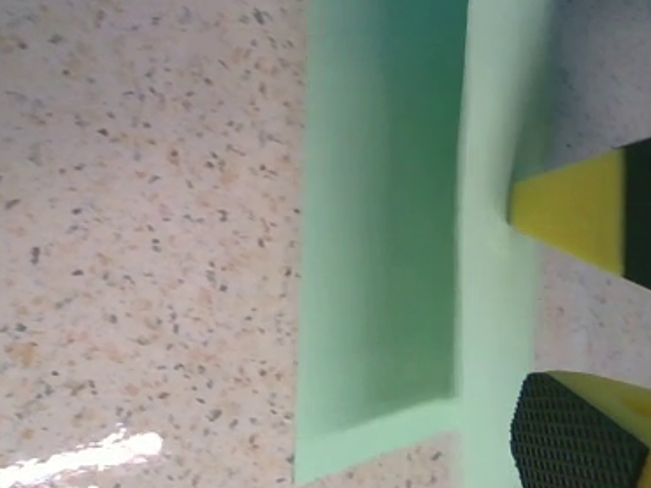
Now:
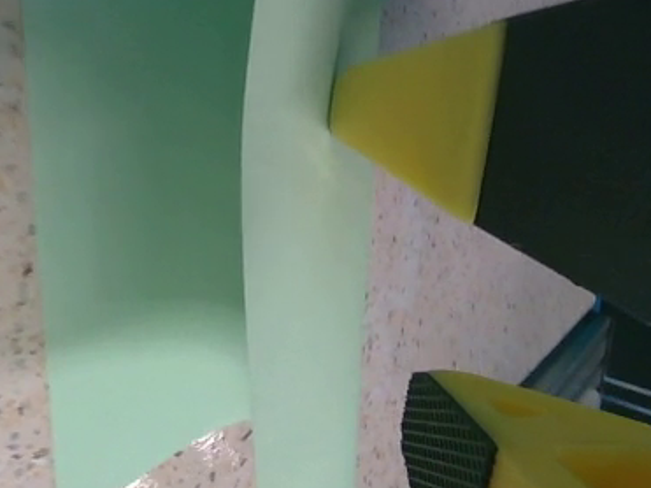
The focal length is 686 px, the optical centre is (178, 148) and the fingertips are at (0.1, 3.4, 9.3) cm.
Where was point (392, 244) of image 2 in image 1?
[559, 314]
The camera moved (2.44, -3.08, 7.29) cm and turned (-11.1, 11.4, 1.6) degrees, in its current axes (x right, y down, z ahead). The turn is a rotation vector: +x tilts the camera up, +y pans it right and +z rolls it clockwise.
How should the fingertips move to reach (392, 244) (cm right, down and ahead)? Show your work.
Match in image 1: (559, 314)
Lens distortion: small
With the camera's turn undone = (559, 314) rotated by (11.1, -11.4, -1.6) degrees = (391, 162)
Disparity in y = 162 − 244 = -82 px
Pixels from centre = 162 − 148 = 14 px
Depth = (focal length × move down − pixels from centre × move ahead) / disparity = (686 × (-3.08) − 14 × 7.29) / (-82) = (-2112.88 − 102.06) / (-82) = -2214.94 / (-82) = 27.0 cm
Right of the camera = (x − centre x) × depth / focal length = (392 − 178) × 27.0 / 686 = 8.4 cm
Down from the camera = (y − centre y) × depth / focal length = (244 − 148) × 27.0 / 686 = 3.8 cm
From the fingertips = (right, down, depth) − fingertips = (8.4, 3.8, 27.0) − (0.1, 3.4, 9.3) = (8.3, 0.4, 17.7) cm
Between the fingers? no
